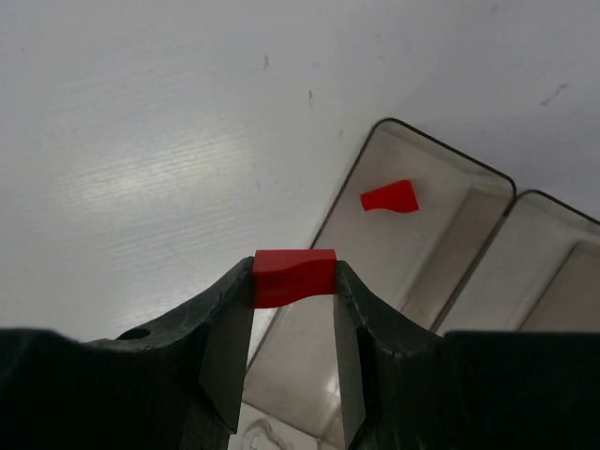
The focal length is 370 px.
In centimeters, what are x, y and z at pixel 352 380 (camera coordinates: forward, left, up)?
(7.9, -1.0, -3.4)

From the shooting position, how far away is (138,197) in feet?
0.841

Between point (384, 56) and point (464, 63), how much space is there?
0.163 feet

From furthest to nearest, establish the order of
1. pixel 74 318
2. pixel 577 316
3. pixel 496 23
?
1. pixel 74 318
2. pixel 577 316
3. pixel 496 23

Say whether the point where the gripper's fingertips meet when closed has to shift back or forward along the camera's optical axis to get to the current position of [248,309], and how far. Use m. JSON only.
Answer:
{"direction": "back", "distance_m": 0.021}

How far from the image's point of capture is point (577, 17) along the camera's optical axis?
219 mm

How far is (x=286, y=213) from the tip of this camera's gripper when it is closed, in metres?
0.106

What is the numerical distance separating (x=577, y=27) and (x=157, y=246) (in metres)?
0.304

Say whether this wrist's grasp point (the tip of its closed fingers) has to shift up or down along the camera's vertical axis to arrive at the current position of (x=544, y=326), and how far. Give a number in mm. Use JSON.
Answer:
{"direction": "down", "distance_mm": 54}

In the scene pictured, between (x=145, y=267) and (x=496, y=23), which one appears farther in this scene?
(x=145, y=267)

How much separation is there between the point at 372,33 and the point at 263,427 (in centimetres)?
27.7

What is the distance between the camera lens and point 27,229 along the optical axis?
0.266 meters

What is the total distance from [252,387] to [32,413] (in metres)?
0.265

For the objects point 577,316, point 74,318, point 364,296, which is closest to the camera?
point 364,296

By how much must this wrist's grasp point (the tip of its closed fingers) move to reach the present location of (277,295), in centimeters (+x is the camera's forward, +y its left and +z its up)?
(-0.6, 0.6, -1.0)

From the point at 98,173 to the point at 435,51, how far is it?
0.782ft

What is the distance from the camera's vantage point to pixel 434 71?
0.754 ft

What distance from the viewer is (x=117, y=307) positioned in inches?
10.71

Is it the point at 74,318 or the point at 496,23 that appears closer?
the point at 496,23

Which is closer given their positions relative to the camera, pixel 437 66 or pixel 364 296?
pixel 364 296

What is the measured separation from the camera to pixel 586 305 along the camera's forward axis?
24.9 cm

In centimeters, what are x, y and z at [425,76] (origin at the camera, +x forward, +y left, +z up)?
(23.1, -7.4, 9.2)

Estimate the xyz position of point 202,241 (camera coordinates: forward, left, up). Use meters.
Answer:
(0.259, 0.074, -0.013)

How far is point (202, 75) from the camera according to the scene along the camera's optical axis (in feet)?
0.785

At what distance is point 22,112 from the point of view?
9.87 inches

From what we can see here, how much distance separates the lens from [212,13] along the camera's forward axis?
0.232 metres

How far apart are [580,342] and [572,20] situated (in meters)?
0.266
